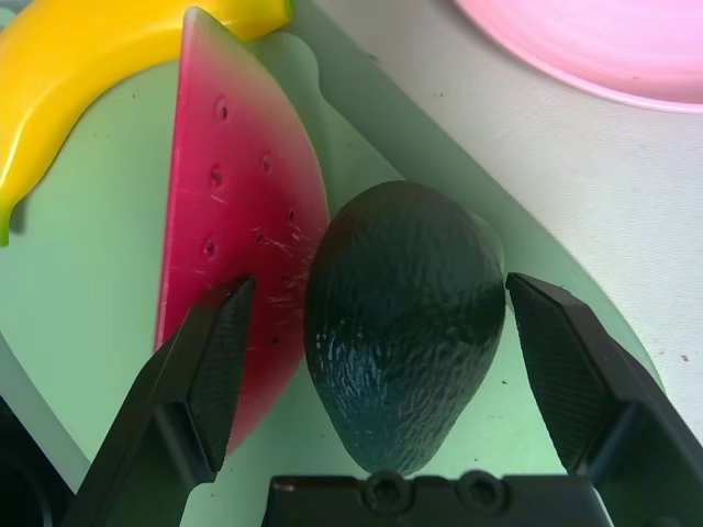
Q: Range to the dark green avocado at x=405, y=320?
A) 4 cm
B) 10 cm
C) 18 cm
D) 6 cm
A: B
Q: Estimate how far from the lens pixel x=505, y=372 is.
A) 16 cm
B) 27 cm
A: A
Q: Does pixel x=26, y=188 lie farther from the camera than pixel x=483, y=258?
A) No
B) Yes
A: B
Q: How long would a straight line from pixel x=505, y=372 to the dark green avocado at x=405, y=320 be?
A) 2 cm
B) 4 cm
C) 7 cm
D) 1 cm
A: C
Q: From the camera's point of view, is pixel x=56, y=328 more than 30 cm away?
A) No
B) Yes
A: A
